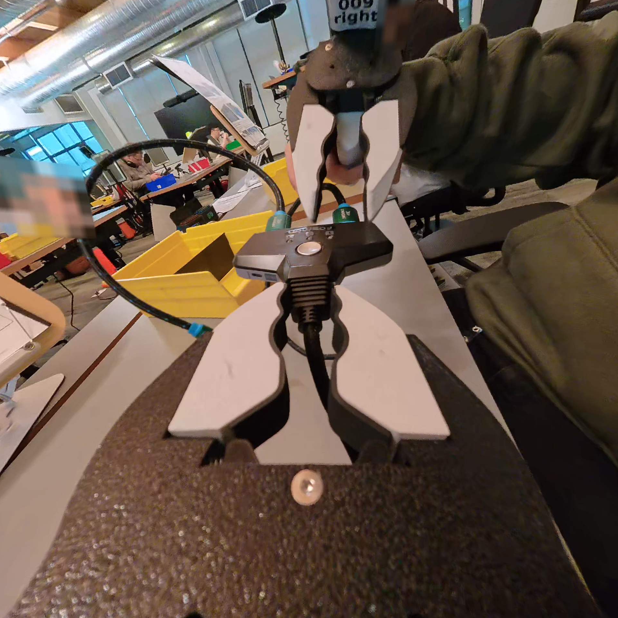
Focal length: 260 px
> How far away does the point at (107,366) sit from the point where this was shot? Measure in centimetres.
45.4 centimetres
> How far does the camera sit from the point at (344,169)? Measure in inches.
10.1 inches
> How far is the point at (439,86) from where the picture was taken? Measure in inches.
9.4 inches
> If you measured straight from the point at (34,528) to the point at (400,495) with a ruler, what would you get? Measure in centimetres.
41.0 centimetres
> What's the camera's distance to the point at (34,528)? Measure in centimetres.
26.4 centimetres
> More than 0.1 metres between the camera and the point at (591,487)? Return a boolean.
true
